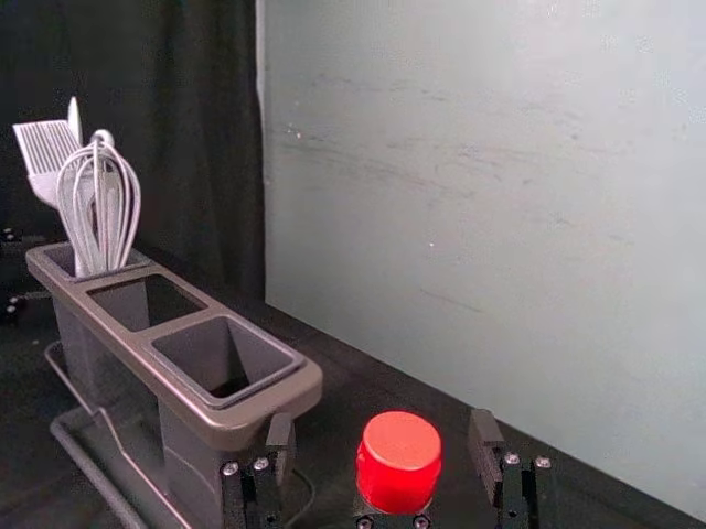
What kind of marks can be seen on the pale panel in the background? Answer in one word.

Scuffs

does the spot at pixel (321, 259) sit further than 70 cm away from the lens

yes

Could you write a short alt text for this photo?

A utensil holder with a whisk and other utensils stands on a dark surface near a red cylindrical object between gripper fingers.

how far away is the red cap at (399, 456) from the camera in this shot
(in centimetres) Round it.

15 cm

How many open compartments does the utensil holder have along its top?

Three compartments

